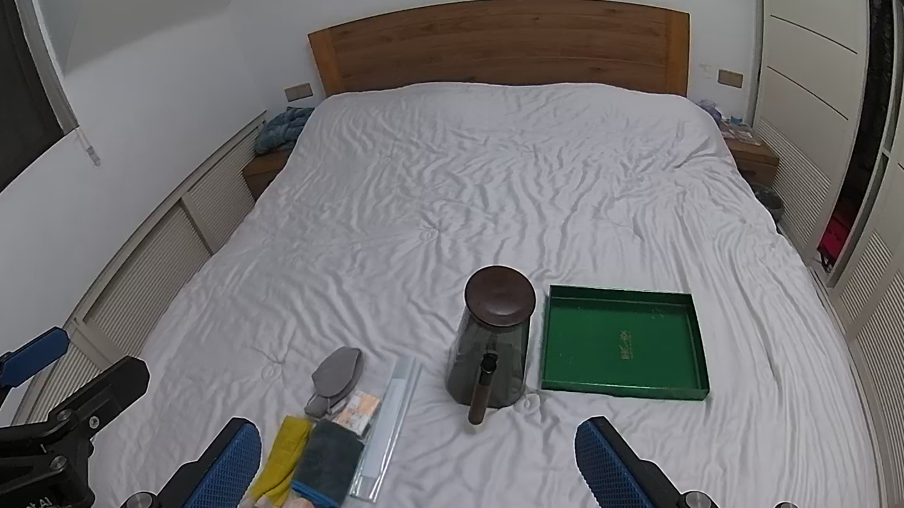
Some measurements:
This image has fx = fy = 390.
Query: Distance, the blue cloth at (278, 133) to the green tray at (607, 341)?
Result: 189.2 cm
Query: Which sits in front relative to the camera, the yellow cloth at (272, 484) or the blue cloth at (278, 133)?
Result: the yellow cloth
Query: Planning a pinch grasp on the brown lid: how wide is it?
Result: 8.6 cm
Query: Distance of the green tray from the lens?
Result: 61.8 cm
